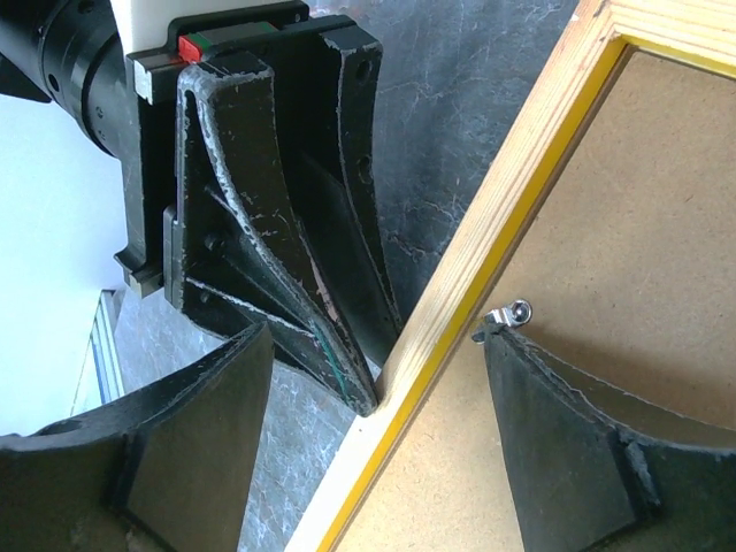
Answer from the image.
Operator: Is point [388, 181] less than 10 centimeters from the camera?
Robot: no
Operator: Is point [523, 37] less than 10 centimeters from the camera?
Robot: no
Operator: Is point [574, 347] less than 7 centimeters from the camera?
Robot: no
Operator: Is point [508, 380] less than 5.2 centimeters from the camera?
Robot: no
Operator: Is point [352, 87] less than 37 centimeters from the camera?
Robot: yes
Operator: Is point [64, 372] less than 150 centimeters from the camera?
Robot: yes
